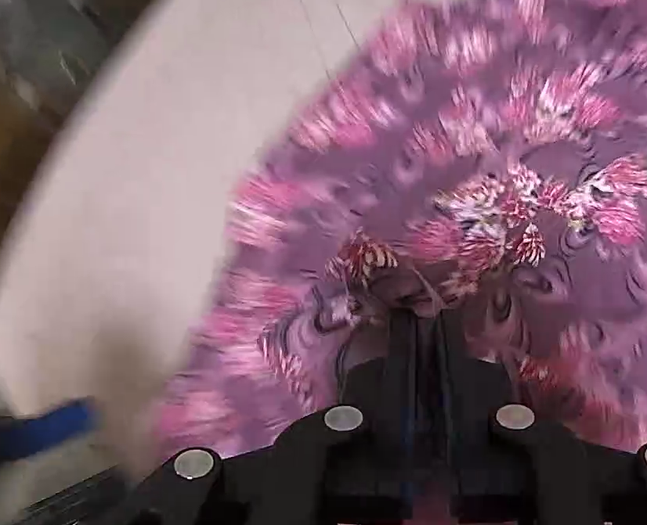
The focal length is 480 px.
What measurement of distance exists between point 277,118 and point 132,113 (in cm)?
24.5

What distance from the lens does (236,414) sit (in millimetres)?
261

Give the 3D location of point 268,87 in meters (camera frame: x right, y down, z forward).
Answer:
(-0.050, -0.145, 0.386)

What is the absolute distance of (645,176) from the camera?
0.623 feet

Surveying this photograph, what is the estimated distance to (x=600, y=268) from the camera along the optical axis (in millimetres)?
190

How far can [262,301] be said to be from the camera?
28.4 cm

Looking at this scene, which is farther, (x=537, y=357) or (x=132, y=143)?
(x=132, y=143)

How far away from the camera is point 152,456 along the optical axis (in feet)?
0.923

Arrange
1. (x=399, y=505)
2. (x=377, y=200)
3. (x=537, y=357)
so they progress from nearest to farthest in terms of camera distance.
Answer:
1. (x=399, y=505)
2. (x=537, y=357)
3. (x=377, y=200)

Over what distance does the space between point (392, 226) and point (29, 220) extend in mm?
535

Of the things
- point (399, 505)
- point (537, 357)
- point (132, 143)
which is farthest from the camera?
point (132, 143)

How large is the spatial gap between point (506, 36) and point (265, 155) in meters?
0.186

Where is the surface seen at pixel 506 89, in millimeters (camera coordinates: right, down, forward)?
(107, -102, 257)

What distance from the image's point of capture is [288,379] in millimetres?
246

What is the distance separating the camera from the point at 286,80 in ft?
1.241

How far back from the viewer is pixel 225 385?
0.273 m

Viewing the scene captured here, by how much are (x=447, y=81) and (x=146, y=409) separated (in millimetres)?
296

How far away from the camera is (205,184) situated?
37.0 centimetres

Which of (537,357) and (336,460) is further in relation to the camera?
(537,357)

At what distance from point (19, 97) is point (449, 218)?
3.600 ft

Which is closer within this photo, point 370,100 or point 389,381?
point 389,381

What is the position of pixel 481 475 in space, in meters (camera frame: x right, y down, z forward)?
(0.024, 0.036, 0.072)

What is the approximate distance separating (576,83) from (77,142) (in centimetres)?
58.6
